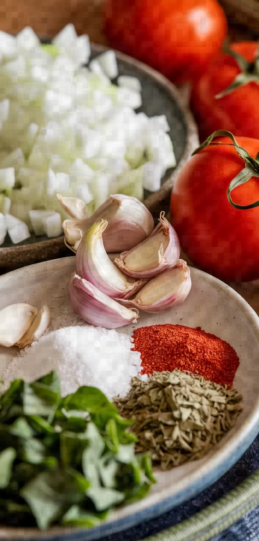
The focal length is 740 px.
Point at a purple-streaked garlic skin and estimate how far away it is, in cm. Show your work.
Location: (101, 262)
Opposite edges: (83, 237), (125, 298)
Apparent span = √((125 − 83)² + (298 − 237)²) = 74 px
Real span ≈ 2.8 cm
Distance from the camera = focal length × real span ÷ apparent span = 740 × 2.8 ÷ 74 = 28.0 cm
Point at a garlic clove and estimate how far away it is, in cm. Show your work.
Location: (118, 226)
Opposite edges: (64, 232), (152, 217)
Apparent span = √((152 − 64)² + (232 − 217)²) = 89 px
Real span ≈ 3.5 cm
Distance from the camera = focal length × real span ÷ apparent span = 740 × 3.5 ÷ 89 = 29.1 cm
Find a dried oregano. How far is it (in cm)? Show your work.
Location: (178, 415)
Opposite edges: (123, 416), (239, 412)
Apparent span = √((239 − 123)² + (416 − 412)²) = 116 px
Real span ≈ 3.8 cm
Distance from the camera = focal length × real span ÷ apparent span = 740 × 3.8 ÷ 116 = 24.2 cm
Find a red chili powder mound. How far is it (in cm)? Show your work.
Location: (185, 353)
Opposite edges: (133, 339), (238, 364)
Apparent span = √((238 − 133)² + (364 − 339)²) = 108 px
Real span ≈ 3.8 cm
Distance from the camera = focal length × real span ÷ apparent span = 740 × 3.8 ÷ 108 = 26.0 cm
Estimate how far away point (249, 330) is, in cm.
26.3
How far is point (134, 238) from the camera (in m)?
0.293
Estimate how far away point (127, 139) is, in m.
0.333
